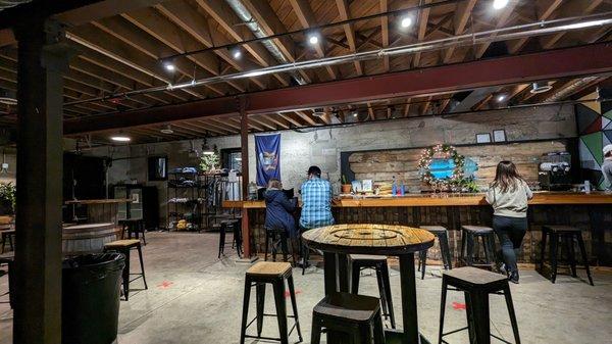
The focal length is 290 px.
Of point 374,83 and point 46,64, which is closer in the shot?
point 46,64

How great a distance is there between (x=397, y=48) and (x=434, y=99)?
3.65 metres

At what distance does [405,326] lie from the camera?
218 centimetres

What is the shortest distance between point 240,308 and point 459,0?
397cm

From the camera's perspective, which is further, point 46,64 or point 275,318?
point 275,318

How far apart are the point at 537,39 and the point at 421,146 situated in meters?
3.87

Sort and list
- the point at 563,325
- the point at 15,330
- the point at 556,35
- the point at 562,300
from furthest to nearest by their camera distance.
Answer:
the point at 556,35
the point at 562,300
the point at 563,325
the point at 15,330

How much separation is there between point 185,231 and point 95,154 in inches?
189

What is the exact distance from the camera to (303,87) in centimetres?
556

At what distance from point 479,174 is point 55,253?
8.38m

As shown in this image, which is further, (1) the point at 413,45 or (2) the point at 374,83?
(2) the point at 374,83

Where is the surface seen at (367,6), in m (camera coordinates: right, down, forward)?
(0.78, -2.08, 3.67)

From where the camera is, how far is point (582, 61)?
4.28 metres

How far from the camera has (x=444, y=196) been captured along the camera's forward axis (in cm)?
470

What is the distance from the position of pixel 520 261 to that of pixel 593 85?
14.4 ft

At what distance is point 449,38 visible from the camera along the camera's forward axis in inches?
141

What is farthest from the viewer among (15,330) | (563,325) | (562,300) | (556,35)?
(556,35)

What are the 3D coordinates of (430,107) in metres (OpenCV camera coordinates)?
(3.32, -1.71, 7.74)

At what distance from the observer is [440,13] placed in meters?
3.99

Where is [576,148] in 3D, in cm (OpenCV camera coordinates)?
(659, -57, 710)

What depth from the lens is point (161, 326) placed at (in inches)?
116

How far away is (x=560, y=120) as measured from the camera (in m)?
7.25

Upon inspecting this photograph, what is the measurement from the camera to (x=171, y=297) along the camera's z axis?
3719mm
